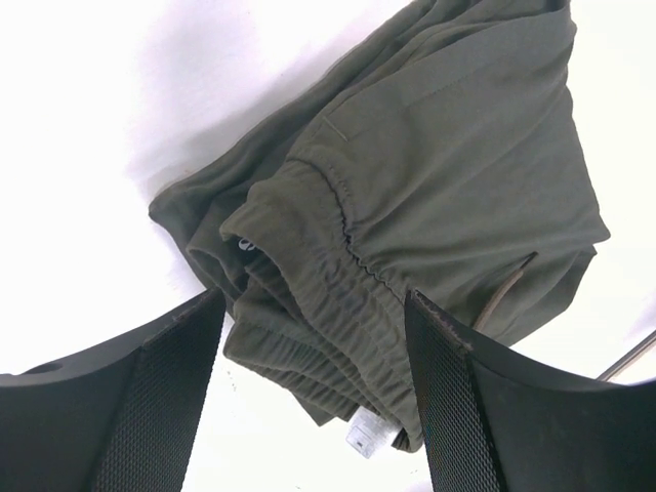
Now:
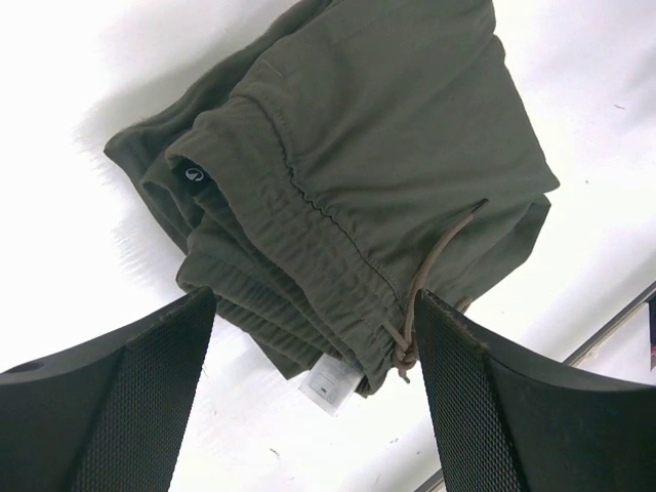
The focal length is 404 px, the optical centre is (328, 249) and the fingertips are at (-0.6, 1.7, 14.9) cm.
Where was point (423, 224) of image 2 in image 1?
[471, 281]
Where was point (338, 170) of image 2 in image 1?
[396, 234]
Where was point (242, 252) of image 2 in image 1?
[292, 321]
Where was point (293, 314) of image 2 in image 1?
[332, 370]
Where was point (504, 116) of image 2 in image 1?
[566, 171]
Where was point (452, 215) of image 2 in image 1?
[500, 270]
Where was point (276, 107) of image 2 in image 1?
[341, 177]
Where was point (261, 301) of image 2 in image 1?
[303, 360]
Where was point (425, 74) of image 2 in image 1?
[495, 134]
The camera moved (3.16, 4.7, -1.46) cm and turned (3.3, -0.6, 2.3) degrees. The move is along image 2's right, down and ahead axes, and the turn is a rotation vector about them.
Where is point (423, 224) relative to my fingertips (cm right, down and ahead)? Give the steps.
In image 1: (471, 281)
Lens distortion: small
Without the rotation = (471, 281) rotated by (-3.3, 0.6, -2.3) degrees = (478, 299)
Parallax in y = 299 - 224 = 75 px
Pixels from centre = 299 - 249 = 50 px
Depth = (focal length × move down - pixels from centre × move ahead) / parallax = (404 × 4.7 - 50 × (-1.46)) / 75 = (1898.8 - (-73)) / 75 = 1971.8 / 75 = 26.3 cm
Right of the camera = (x - centre x) × depth / focal length = (423 - 328) × 26.3 / 404 = 6.2 cm
Down from the camera = (y - centre y) × depth / focal length = (224 - 249) × 26.3 / 404 = -1.6 cm
Offset = (right, down, depth) - fingertips = (6.2, -1.6, 26.3) - (-0.6, 1.7, 14.9) = (6.8, -3.3, 11.4) cm
Between the fingers? no
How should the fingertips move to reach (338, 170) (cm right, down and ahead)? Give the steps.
In image 1: (396, 234)
Lens distortion: small
Without the rotation = (396, 234) rotated by (-3.3, 0.6, -2.3) degrees = (400, 254)
Parallax in y = 254 - 170 = 84 px
Pixels from centre = 254 - 249 = 5 px
Depth = (focal length × move down - pixels from centre × move ahead) / parallax = (404 × 4.7 - 5 × (-1.46)) / 84 = (1898.8 - (-7.3)) / 84 = 1906.1 / 84 = 22.7 cm
Right of the camera = (x - centre x) × depth / focal length = (338 - 328) × 22.7 / 404 = 0.6 cm
Down from the camera = (y - centre y) × depth / focal length = (170 - 249) × 22.7 / 404 = -4.4 cm
Offset = (right, down, depth) - fingertips = (0.6, -4.4, 22.7) - (-0.6, 1.7, 14.9) = (1.2, -6.1, 7.8) cm
Between the fingers? no
